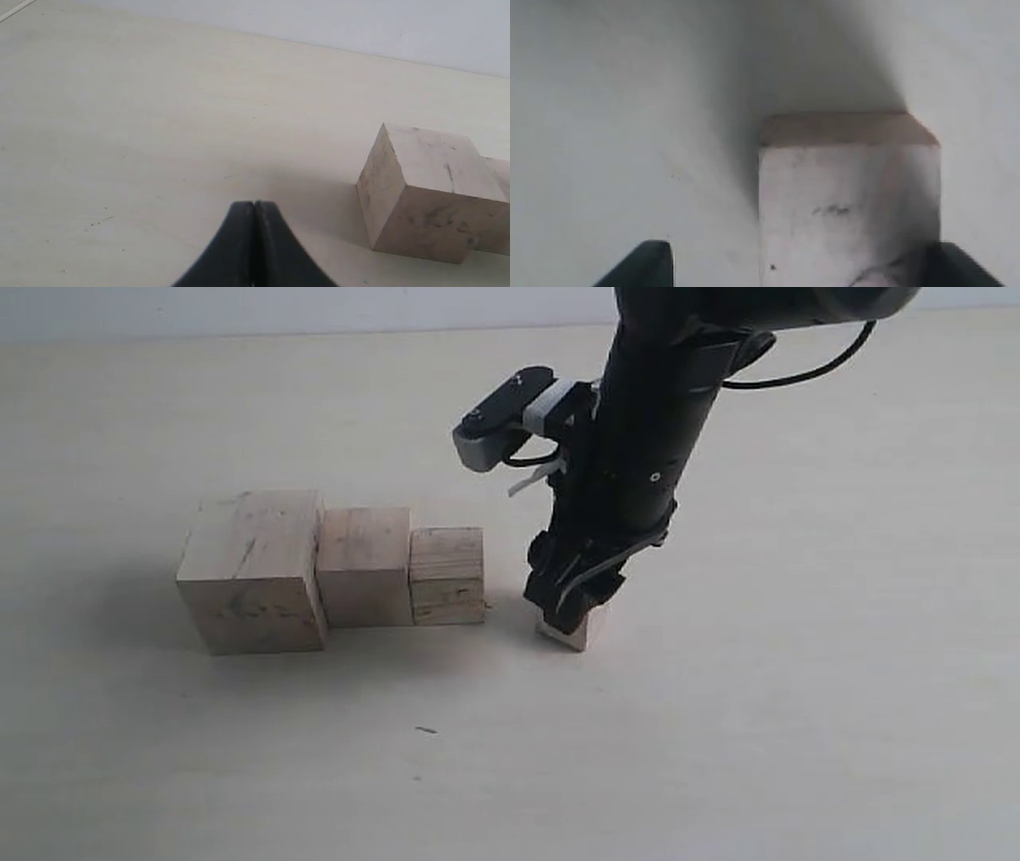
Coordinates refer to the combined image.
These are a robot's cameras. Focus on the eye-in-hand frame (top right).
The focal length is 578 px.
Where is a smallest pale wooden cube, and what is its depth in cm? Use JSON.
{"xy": [849, 216], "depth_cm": 11.9}
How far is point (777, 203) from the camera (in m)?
0.120
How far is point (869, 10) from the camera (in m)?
0.152
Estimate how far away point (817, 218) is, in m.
0.120
